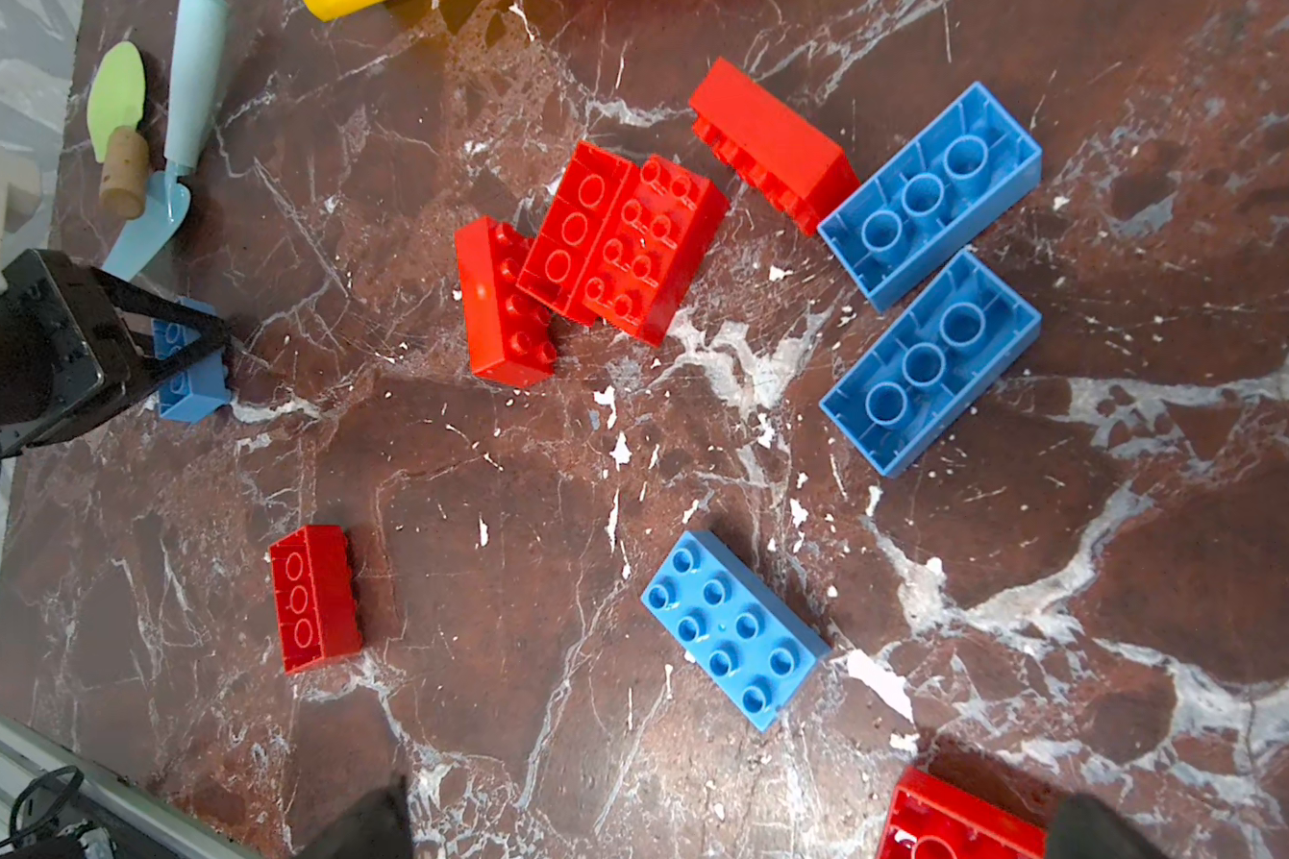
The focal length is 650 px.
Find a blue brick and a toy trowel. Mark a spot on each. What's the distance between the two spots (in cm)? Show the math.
Blue brick: at (970, 163), depth: about 21.5 cm
Toy trowel: at (201, 23), depth: about 41.2 cm
Gap in the image plane: about 44.3 cm
Depth gap = 41.2 - 21.5 = 19.7 cm
Total distance = sqrt(gap in the image plane^2 + depth gap^2) = sqrt(44.3^2 + 19.7^2) = 48.5 cm
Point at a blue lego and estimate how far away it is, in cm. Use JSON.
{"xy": [970, 323], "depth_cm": 20.9}
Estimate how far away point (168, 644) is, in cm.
41.1
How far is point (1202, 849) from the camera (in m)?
0.182
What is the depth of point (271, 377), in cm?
38.8
